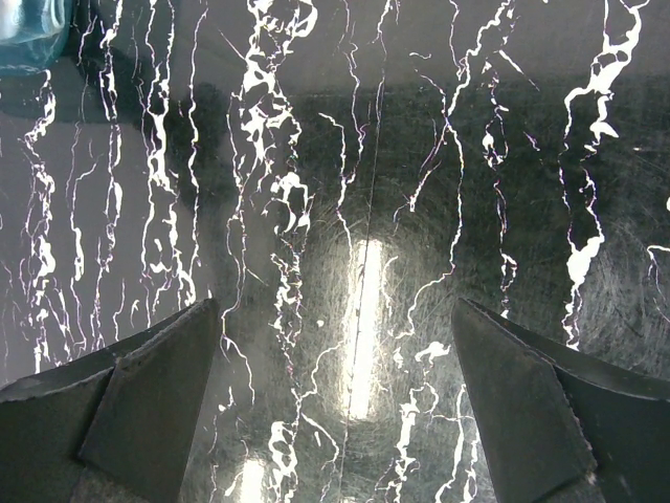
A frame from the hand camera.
[INFO] point (x=125, y=203) vs point (x=450, y=196) depth delta (mm): 118
[INFO] point (x=139, y=298) range from camera (mm): 370
[INFO] camera depth of point (x=121, y=466) (mm): 83
